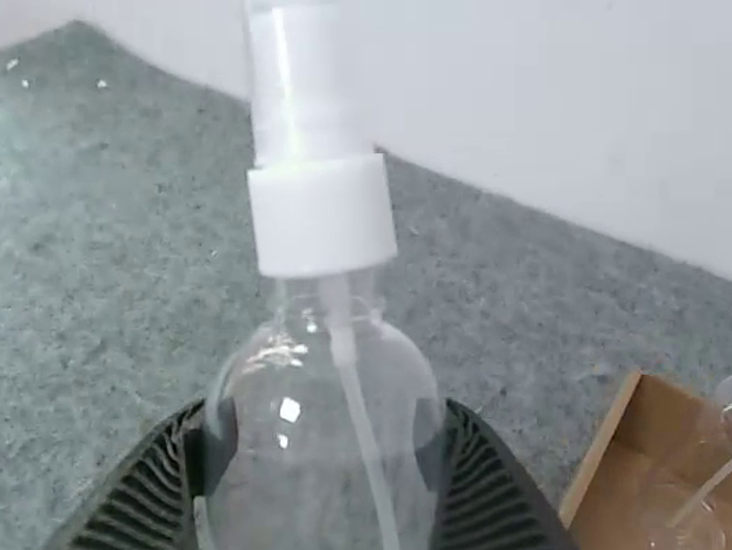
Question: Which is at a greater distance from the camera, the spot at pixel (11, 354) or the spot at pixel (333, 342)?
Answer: spot at pixel (11, 354)

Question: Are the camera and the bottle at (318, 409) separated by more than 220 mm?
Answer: no

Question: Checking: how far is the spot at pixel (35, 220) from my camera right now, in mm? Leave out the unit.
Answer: 431

